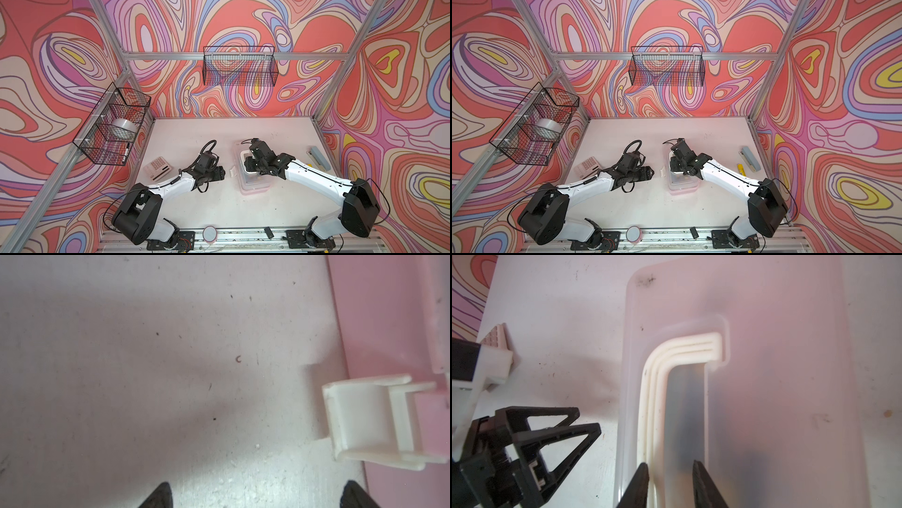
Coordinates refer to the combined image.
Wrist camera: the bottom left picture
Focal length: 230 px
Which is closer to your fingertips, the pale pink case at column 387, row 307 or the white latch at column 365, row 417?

the white latch

